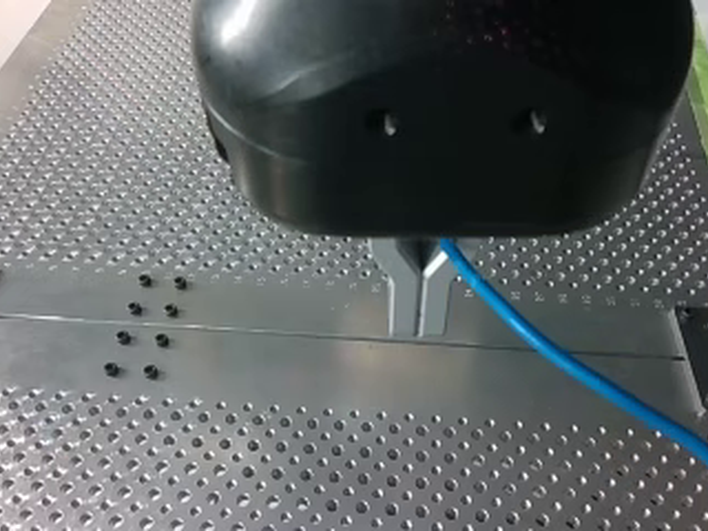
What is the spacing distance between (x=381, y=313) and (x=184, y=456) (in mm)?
191

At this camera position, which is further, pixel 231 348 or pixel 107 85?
pixel 107 85

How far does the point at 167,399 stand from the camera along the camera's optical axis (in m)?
0.502

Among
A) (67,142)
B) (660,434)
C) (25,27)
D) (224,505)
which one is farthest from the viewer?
(25,27)

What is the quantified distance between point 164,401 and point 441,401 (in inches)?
8.13

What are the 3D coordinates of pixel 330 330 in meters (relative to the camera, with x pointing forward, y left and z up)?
(0.544, 0.019, -0.053)

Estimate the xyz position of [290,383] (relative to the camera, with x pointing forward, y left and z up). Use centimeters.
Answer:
(51.1, 4.8, -9.0)

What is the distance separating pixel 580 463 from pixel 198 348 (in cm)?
29.9

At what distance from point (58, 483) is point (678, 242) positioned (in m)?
0.547

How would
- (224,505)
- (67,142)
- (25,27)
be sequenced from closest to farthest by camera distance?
(224,505), (67,142), (25,27)

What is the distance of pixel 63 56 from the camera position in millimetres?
817

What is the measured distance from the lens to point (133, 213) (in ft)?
2.088

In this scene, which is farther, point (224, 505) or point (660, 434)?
point (660, 434)

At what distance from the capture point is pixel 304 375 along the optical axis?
1.692 feet

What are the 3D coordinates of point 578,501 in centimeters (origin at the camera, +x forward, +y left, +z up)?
(44.8, -15.2, -15.9)

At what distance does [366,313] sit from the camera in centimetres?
55.7

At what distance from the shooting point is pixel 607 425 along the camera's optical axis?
0.487 m

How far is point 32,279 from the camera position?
580 mm

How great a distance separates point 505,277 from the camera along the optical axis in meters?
0.584

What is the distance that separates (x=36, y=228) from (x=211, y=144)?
0.618 feet

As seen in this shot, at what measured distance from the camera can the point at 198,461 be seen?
0.468 metres

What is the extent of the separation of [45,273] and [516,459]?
0.418 meters
